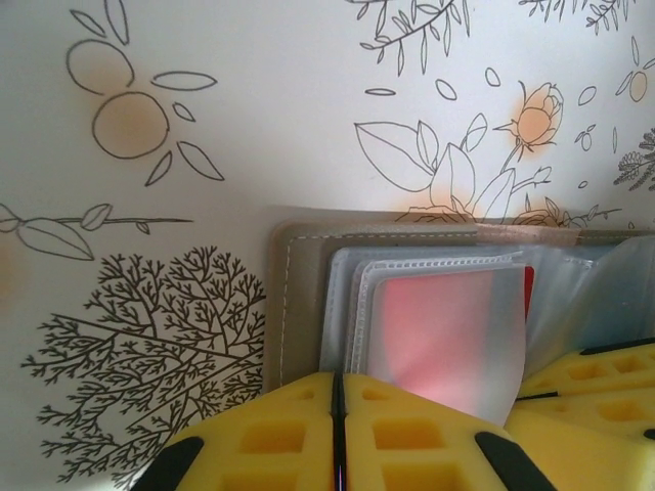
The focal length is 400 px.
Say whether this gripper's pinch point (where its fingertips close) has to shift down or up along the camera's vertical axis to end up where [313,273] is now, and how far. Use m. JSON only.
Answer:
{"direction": "up", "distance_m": 0.028}

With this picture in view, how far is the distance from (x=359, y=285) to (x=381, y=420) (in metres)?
0.03

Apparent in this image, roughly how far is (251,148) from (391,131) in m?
0.03

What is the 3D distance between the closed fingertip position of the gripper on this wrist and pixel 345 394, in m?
0.02

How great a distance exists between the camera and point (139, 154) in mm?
72

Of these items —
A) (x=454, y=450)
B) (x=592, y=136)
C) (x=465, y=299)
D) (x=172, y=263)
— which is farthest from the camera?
(x=592, y=136)

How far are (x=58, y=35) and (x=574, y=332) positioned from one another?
159mm

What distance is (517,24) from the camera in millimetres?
102

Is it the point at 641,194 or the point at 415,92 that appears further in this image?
the point at 641,194

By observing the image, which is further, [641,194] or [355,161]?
[641,194]

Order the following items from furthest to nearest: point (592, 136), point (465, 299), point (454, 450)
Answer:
point (592, 136) > point (465, 299) > point (454, 450)

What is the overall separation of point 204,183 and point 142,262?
1.9 centimetres

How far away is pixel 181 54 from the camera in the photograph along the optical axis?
7.2 centimetres

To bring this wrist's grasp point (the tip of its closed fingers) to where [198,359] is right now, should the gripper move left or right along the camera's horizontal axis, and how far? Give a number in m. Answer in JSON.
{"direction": "left", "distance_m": 0.031}

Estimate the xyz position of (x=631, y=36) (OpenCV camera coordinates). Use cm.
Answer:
(9.3, -6.5, 12.2)

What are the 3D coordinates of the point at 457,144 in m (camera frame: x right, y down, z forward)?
(0.033, -0.026, 0.103)

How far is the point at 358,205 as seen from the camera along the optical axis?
0.310 feet

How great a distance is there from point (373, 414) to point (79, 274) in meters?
0.06

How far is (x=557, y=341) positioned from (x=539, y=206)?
0.05 m

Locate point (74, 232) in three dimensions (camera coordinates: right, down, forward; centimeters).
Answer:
(-4.6, -0.2, 7.1)

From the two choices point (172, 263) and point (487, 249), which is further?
point (487, 249)

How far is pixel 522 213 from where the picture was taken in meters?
0.12

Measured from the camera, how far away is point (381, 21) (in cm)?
8.6

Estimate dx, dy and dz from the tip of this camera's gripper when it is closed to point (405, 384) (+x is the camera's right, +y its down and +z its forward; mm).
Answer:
(17, 1, 7)

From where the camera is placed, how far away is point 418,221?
0.338 feet

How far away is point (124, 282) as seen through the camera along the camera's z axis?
0.250ft

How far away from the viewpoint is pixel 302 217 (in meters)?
0.09
